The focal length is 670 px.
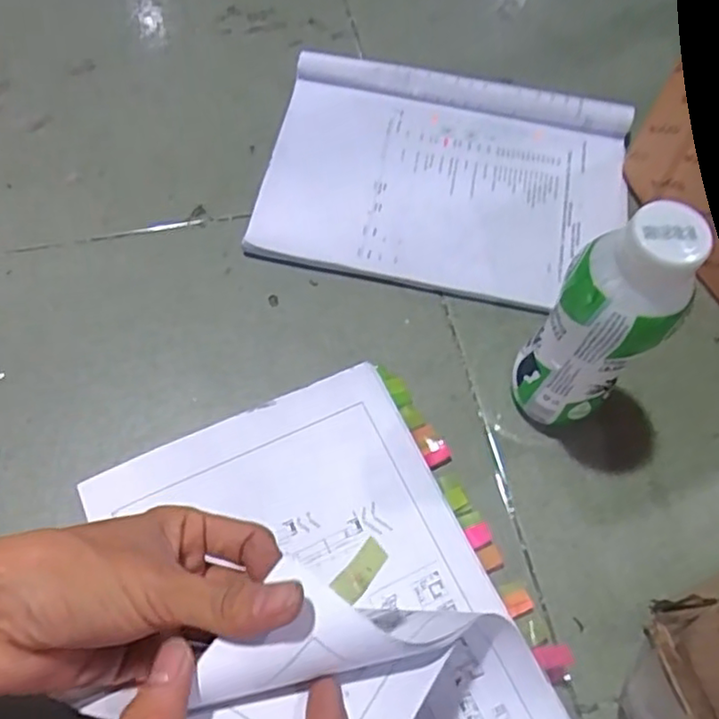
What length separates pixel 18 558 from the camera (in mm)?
251

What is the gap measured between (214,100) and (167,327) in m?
0.224

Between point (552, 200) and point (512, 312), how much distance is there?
11.2 centimetres

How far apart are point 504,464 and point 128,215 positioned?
13.80 inches

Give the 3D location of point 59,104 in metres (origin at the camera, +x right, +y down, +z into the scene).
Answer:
(-0.260, -0.221, 0.585)

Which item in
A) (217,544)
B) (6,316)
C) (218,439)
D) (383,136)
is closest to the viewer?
(217,544)

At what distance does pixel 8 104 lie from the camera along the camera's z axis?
580 millimetres

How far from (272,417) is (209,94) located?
1.038 feet

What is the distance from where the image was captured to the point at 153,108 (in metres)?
0.590

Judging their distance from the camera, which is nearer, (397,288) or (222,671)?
(222,671)

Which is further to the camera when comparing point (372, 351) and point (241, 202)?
point (241, 202)

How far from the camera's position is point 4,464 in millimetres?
457

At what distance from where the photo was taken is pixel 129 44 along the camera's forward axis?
24.23 inches

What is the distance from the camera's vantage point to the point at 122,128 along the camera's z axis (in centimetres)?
57.9

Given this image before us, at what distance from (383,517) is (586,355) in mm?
163

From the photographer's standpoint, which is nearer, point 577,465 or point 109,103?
point 577,465

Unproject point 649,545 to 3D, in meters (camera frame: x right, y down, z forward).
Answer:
(0.190, 0.122, 0.443)

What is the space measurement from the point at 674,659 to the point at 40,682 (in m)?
0.341

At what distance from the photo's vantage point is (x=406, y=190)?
0.563m

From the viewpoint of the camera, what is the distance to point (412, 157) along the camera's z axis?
1.889ft

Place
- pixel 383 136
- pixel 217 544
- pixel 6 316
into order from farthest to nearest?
1. pixel 383 136
2. pixel 6 316
3. pixel 217 544

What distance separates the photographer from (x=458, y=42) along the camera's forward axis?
0.648m

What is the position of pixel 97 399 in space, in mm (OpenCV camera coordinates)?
(-187, 29, 481)
